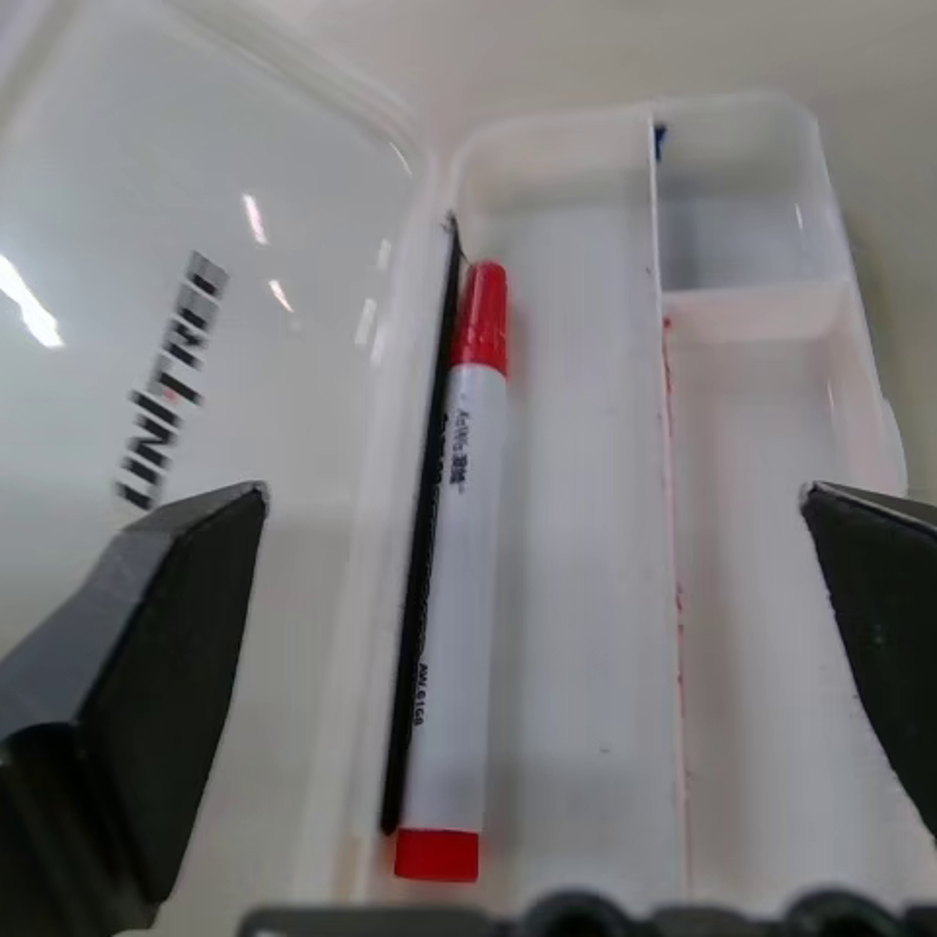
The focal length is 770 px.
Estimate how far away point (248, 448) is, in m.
0.14
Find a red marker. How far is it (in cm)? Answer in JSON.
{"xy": [442, 820], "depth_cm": 12.3}
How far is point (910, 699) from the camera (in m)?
0.08
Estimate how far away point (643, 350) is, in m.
0.17
